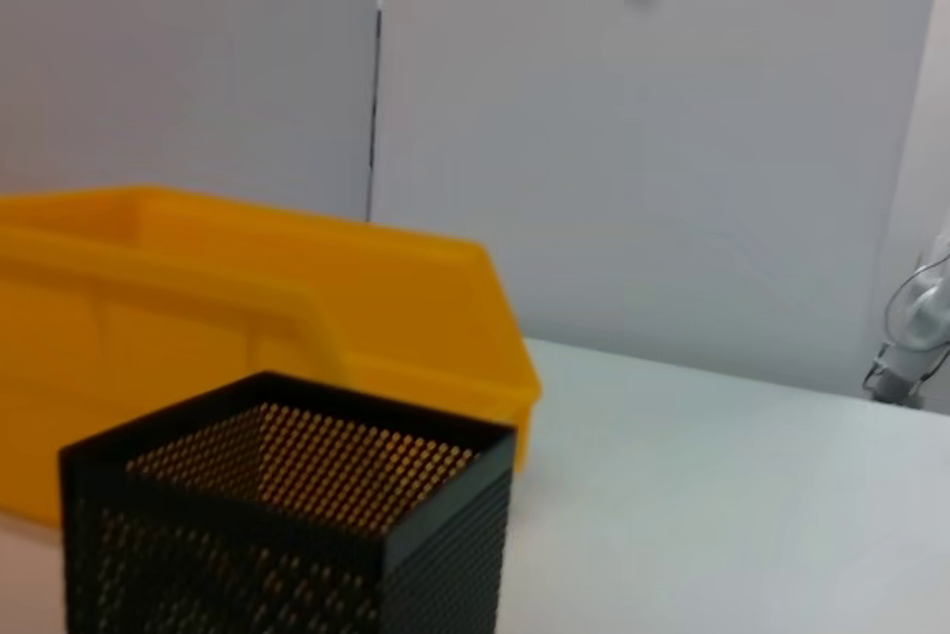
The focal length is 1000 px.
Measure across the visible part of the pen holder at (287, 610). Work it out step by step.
Actual size ≈ 9.7 cm
Edges: (65, 581), (499, 581)
Size in the image = 499 − 65 = 434 px
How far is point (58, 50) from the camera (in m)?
0.489
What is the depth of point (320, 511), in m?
0.265
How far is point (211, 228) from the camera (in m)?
0.471
